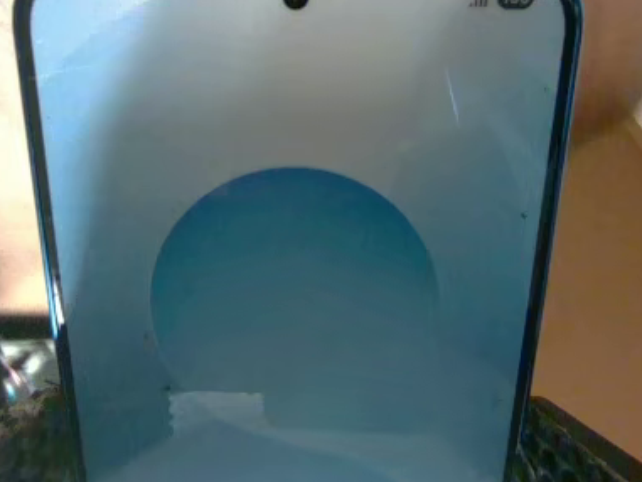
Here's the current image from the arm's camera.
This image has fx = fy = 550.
Seen from the camera, the spot at x=415, y=139 lies at a depth of 3 in.
Seen from the camera, the spot at x=108, y=339 lies at a depth of 3 in.
Seen from the camera, the spot at x=0, y=364 lies at a depth of 21 in.
Seen from the camera, the spot at x=346, y=132 lies at a depth of 3 in.
Seen from the camera, the spot at x=179, y=34 lies at a depth of 3 in.
Seen from the camera, the spot at x=223, y=450 lies at a depth of 4 in.
The picture puts the spot at x=506, y=218 at a depth of 3 in.
The 3D distance between the spot at x=506, y=218 and the spot at x=0, y=364 comes to 23 in.
